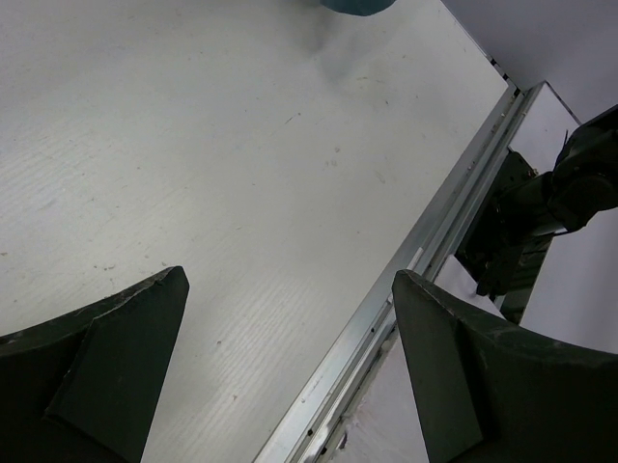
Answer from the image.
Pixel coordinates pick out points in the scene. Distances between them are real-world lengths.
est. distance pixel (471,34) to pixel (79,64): 564 mm
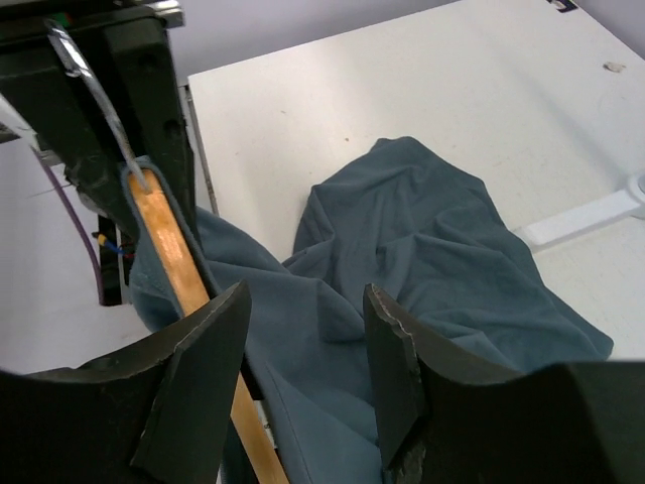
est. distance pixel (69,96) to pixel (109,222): 435 mm
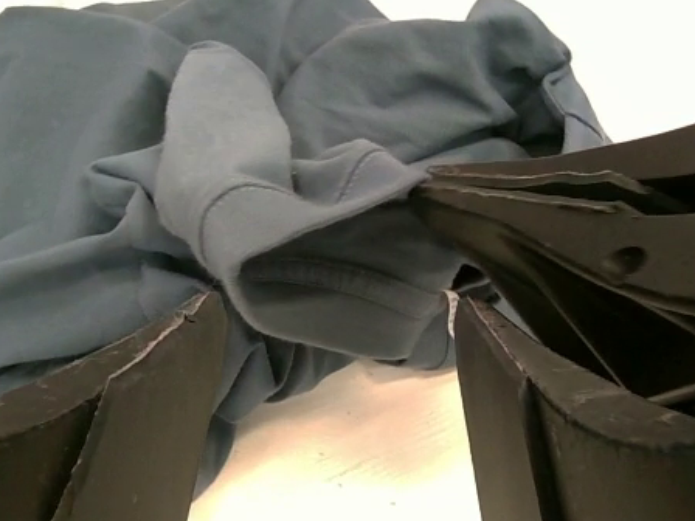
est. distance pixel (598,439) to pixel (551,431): 11 mm
